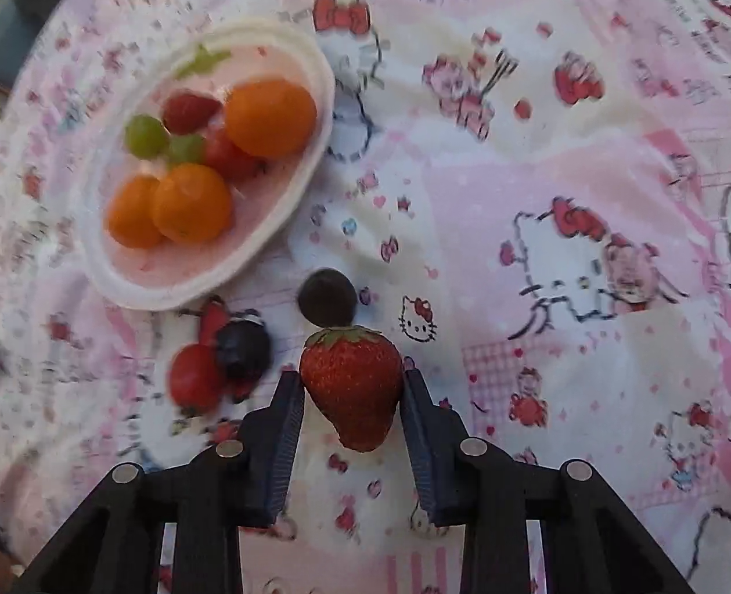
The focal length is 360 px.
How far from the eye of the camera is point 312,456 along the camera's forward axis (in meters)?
0.140

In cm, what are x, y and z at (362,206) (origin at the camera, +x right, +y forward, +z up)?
(-0.1, 14.8, 3.8)

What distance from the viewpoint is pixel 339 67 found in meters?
0.167

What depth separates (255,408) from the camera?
0.147 metres

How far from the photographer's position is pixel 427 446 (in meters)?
0.078

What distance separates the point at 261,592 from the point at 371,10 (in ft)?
1.033

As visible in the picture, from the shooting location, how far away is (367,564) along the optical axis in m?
0.118

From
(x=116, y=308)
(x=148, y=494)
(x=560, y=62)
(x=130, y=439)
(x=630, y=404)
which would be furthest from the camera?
(x=116, y=308)

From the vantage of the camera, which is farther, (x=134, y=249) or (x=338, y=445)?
(x=134, y=249)

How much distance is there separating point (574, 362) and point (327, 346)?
0.291ft

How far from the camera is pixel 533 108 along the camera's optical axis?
0.453 feet

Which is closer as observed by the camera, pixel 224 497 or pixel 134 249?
pixel 224 497

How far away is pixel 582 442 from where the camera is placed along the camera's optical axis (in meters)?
0.108

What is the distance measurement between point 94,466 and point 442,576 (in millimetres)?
198

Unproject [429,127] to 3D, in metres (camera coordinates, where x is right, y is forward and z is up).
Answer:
(0.031, 0.155, 0.080)

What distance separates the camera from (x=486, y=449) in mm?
75

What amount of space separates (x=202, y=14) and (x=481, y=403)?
1.117ft
